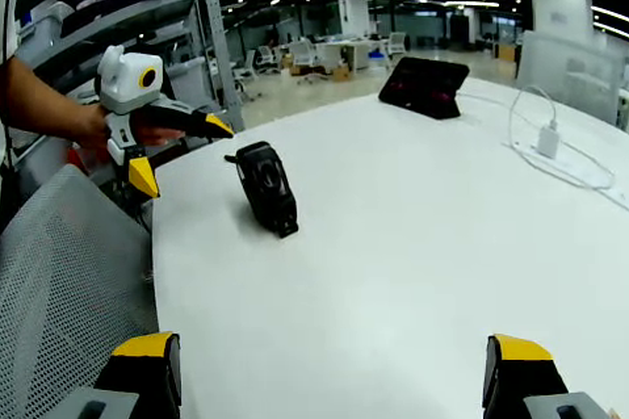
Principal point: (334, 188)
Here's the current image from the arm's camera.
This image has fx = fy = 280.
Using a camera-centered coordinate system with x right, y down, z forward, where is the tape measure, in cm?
(-7.0, -1.7, 28.6)

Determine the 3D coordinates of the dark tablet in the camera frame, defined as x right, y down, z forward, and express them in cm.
(21.6, -27.2, 59.5)

